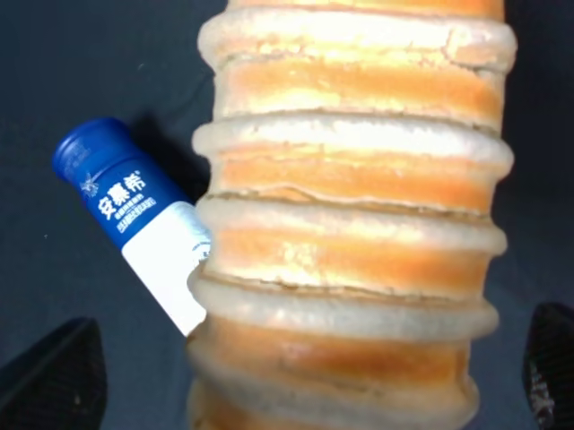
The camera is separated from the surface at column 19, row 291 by 32.1 centimetres.
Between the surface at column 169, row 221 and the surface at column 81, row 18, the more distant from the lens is the surface at column 81, row 18.
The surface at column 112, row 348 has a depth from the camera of 30.7 centimetres.
